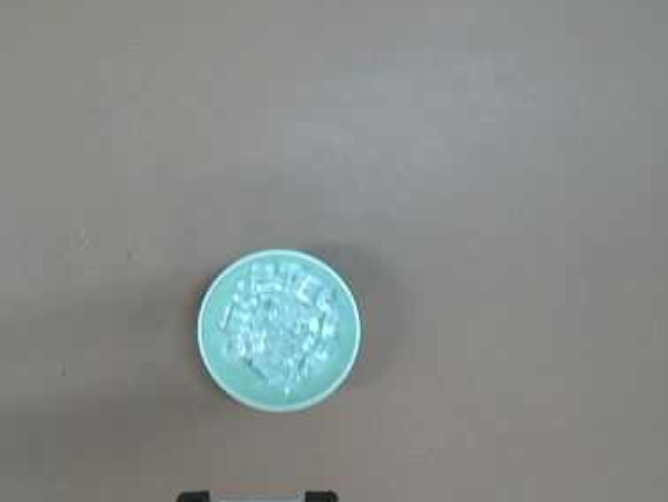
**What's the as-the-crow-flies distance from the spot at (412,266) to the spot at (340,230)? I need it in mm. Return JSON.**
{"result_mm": 71}

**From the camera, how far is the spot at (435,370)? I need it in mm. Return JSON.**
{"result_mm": 615}

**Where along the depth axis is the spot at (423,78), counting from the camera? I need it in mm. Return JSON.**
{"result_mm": 596}

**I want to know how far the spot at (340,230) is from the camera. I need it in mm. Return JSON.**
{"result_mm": 604}

